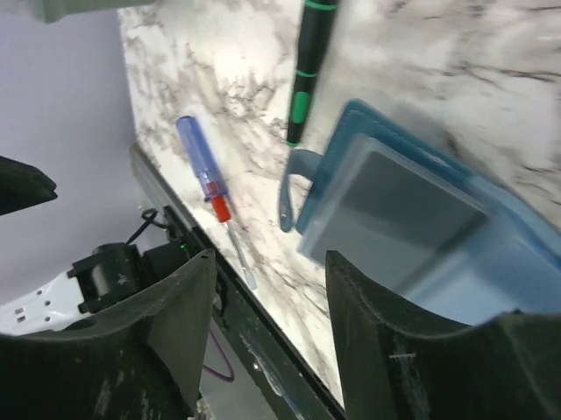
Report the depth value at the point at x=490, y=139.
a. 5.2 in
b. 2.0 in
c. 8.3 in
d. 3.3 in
a
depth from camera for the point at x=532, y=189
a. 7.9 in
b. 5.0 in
b
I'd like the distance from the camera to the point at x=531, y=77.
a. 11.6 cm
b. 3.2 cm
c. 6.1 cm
a
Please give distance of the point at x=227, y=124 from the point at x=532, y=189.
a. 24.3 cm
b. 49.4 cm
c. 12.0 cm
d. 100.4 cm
a
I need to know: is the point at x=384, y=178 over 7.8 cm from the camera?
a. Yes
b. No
a
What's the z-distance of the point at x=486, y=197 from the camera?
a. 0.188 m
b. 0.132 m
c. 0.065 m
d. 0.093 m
b
